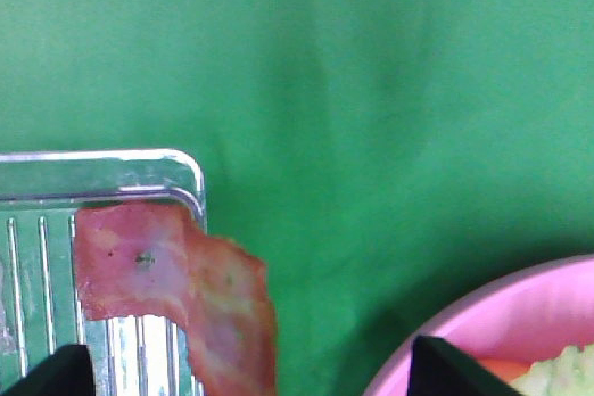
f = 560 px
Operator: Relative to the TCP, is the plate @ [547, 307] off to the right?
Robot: yes
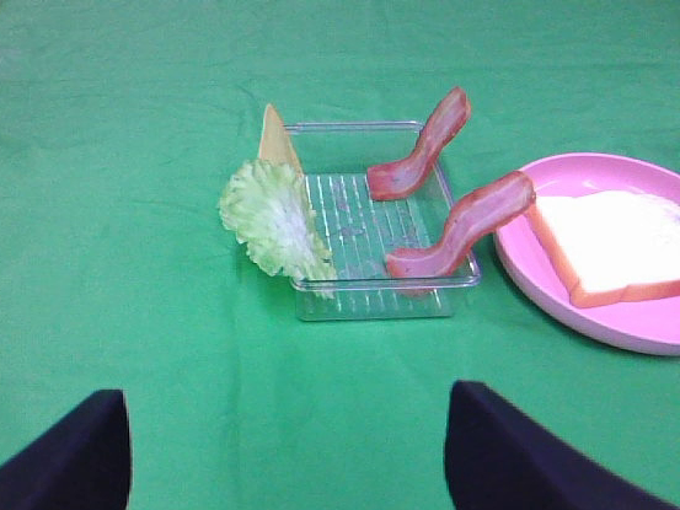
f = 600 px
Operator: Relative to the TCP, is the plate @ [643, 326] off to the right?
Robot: yes
